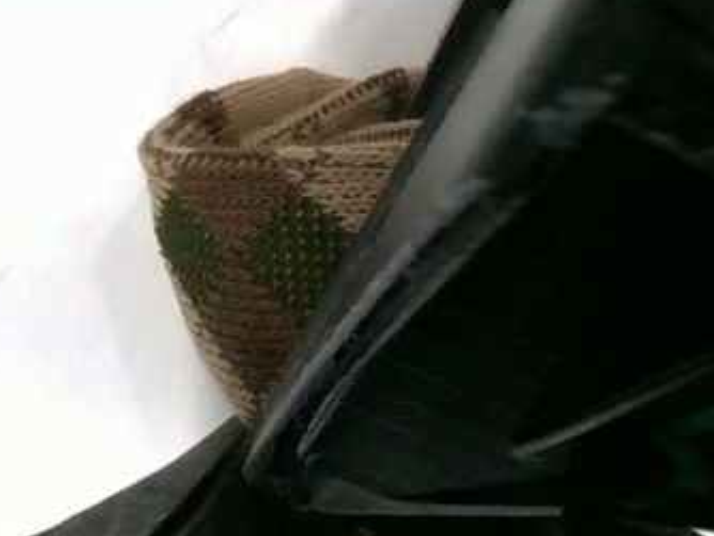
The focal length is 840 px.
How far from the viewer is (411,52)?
15.0 centimetres

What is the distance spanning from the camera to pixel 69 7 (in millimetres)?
143

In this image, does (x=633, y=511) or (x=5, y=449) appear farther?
(x=5, y=449)

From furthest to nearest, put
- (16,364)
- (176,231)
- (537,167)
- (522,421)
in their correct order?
(16,364) > (176,231) > (522,421) > (537,167)

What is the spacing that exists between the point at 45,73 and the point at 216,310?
6.2cm

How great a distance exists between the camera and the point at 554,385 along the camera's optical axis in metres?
0.07

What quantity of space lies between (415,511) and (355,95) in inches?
2.41

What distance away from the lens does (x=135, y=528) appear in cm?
8.8

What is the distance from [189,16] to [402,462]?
91 mm

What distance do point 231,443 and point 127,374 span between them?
4.4 centimetres

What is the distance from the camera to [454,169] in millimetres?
57

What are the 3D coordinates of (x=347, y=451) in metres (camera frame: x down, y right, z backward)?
(0.020, -0.001, -0.089)

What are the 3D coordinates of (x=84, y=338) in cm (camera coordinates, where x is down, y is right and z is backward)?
(1.3, -4.8, -15.3)

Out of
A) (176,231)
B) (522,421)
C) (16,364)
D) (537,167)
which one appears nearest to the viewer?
(537,167)

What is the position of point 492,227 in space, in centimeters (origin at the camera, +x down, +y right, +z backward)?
(-0.3, 1.0, -6.0)

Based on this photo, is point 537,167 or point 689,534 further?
point 689,534

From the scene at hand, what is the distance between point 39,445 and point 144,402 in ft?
0.07

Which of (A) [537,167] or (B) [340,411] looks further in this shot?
(B) [340,411]

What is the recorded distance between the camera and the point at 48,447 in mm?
156

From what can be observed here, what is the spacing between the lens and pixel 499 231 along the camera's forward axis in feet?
0.20

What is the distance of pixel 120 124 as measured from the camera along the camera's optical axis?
14.7 cm

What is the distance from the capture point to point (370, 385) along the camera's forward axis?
0.258 ft
